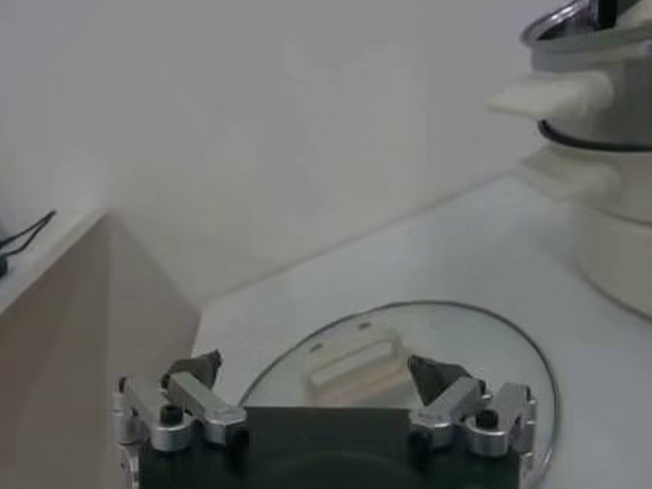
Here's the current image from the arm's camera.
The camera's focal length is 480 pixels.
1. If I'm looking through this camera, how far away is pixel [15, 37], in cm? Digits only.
57.7
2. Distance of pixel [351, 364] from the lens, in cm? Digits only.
37.4
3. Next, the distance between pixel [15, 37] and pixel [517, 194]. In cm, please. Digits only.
66.9
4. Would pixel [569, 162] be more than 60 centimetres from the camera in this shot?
No
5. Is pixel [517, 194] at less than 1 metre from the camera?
Yes
